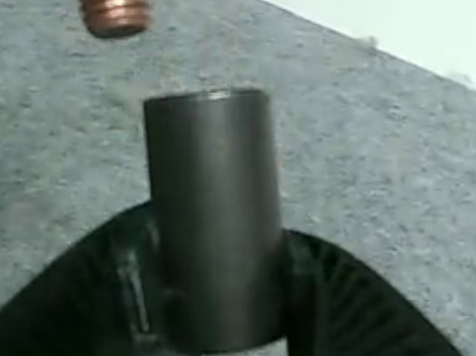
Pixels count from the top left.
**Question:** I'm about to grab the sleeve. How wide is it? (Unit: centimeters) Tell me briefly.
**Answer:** About 1.9 cm across.

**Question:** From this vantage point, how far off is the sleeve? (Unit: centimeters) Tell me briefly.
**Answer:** About 12.4 cm.

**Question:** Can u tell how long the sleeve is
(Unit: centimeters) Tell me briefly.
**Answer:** Roughly 3.8 cm.

